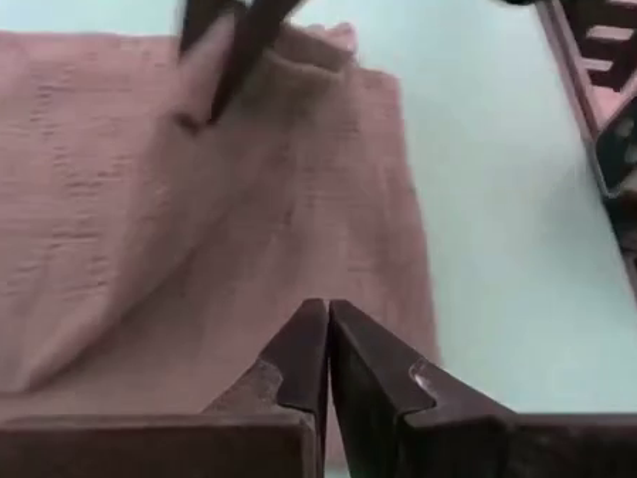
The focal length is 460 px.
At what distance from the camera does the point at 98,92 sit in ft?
0.807

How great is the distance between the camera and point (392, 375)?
0.229 ft

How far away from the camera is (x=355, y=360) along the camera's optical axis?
7.9 centimetres

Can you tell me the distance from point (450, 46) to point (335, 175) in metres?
0.174

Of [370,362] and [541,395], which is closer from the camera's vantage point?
[370,362]

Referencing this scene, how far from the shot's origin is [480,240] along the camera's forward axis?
223 mm

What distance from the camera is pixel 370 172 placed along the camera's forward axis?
0.770ft

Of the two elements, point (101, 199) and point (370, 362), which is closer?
point (370, 362)

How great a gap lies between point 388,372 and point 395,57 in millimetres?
291

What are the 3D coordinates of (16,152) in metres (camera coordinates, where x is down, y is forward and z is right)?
(-0.043, 0.214, -0.148)

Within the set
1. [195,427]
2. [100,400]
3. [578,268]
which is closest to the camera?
[195,427]

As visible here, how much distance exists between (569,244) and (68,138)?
25.1cm

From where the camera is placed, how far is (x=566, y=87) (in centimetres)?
31.1

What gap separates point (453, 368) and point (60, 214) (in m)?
0.176

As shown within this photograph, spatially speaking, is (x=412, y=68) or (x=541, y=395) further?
(x=412, y=68)

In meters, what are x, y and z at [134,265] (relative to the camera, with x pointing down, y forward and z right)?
(0.011, 0.177, -0.073)

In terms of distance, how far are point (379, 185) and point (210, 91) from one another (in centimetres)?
11.4

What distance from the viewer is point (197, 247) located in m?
0.195

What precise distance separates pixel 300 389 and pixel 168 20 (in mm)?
313

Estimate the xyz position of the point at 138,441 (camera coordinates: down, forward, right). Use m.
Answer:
(0.016, 0.034, -0.014)

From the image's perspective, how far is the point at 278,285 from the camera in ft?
0.618

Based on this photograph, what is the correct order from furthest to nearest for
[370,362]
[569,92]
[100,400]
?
[569,92], [100,400], [370,362]

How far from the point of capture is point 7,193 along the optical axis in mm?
197
